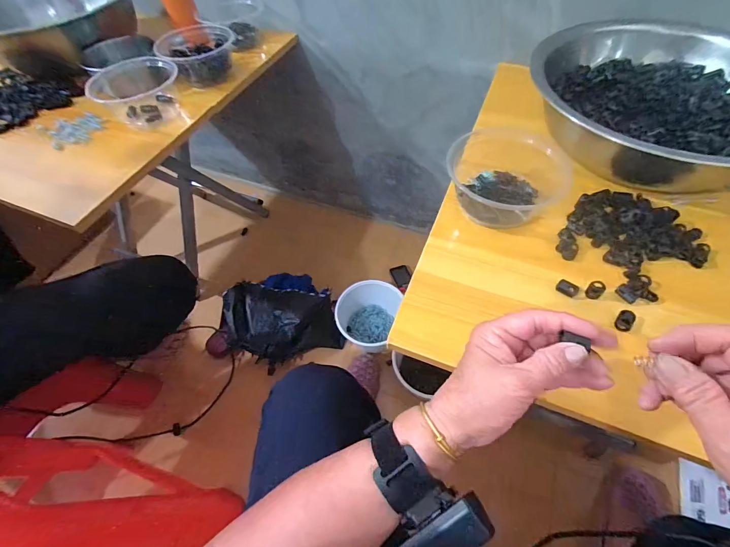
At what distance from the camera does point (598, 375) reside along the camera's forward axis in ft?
0.807

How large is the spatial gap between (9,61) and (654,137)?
1.159 meters

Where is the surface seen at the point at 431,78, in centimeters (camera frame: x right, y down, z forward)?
(13.5, -39.6, 69.5)

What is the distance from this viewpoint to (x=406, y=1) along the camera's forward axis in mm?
613

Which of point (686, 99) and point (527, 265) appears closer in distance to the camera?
point (527, 265)

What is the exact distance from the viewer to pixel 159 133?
23.30 inches

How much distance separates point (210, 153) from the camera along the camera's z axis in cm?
126.9

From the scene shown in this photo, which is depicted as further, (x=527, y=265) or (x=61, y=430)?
(x=61, y=430)

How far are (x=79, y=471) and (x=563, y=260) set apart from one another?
3.027 ft

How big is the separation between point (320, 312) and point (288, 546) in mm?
606

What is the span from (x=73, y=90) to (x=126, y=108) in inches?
8.00

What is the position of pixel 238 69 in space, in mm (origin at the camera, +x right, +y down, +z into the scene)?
(-248, -400, 670)

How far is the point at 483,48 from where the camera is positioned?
0.604 metres

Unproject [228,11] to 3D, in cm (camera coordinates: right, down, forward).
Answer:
(-29.0, -55.8, 72.9)

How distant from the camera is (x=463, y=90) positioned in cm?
67.9

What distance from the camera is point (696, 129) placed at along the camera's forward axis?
44.8 cm

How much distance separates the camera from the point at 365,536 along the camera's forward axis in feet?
0.816

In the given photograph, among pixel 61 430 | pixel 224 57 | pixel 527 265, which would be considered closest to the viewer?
pixel 527 265

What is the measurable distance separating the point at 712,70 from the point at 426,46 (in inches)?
17.26

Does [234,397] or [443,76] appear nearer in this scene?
[443,76]

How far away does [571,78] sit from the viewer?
19.86 inches

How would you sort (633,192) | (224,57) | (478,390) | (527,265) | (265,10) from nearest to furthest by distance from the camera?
(478,390), (527,265), (633,192), (224,57), (265,10)

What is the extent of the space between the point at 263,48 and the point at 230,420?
0.857 metres
